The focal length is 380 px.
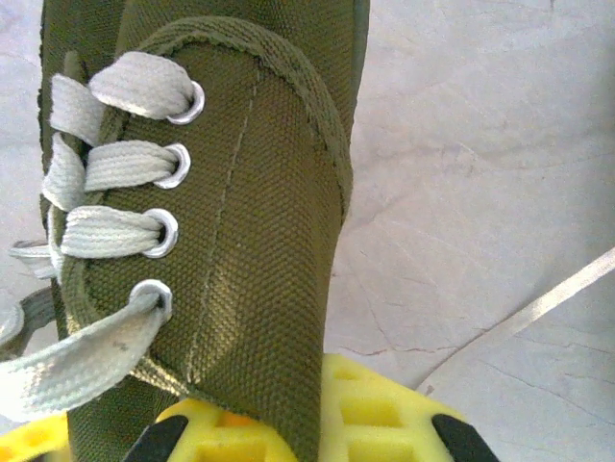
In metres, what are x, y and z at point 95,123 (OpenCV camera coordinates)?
(-0.041, -0.021, 0.074)

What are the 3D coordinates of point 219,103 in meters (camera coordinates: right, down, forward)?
(-0.016, -0.025, 0.073)

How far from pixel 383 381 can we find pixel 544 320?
18.4 cm

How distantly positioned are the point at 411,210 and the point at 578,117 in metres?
0.110

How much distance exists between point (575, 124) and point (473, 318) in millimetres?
129

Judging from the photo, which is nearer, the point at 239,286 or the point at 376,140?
the point at 239,286

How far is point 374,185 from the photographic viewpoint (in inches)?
9.56

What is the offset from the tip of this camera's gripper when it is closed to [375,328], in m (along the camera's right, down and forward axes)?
(0.043, 0.024, 0.140)

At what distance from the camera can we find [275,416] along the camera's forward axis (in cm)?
6.1

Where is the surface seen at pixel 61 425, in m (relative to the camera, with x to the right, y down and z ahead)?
(-0.103, 0.082, 0.159)

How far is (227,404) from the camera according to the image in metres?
0.063

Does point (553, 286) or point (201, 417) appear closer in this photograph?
point (201, 417)

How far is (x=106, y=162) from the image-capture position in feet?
0.235

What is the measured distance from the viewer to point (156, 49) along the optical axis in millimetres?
75

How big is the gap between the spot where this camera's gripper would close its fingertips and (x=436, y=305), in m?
0.155

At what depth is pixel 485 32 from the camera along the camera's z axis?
0.784 ft

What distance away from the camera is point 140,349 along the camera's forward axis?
2.45 inches

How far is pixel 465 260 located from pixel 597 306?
7.3 centimetres

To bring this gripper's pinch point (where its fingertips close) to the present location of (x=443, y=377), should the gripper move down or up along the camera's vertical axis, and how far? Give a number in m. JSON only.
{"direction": "down", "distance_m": 0.050}

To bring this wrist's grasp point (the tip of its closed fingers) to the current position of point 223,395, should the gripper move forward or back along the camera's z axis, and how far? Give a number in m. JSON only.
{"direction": "back", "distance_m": 0.030}

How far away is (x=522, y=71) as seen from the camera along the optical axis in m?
0.231

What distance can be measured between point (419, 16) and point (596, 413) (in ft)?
0.848

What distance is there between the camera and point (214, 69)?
0.074 m

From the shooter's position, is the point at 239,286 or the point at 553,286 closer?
the point at 239,286

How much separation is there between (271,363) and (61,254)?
1.73 inches
